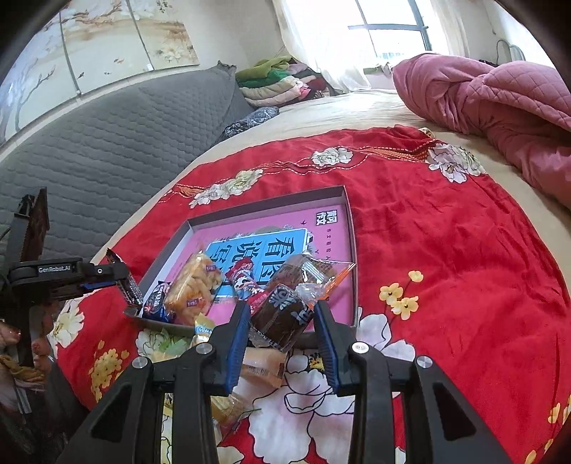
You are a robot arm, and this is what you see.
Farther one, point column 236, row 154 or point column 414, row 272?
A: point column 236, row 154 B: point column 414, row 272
A
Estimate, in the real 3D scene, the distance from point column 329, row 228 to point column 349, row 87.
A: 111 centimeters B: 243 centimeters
B
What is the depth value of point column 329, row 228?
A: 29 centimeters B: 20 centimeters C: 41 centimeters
A
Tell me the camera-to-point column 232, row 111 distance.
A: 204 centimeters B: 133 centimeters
B
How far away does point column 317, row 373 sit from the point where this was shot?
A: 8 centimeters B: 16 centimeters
B
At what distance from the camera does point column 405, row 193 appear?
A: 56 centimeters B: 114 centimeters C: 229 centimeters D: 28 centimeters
D
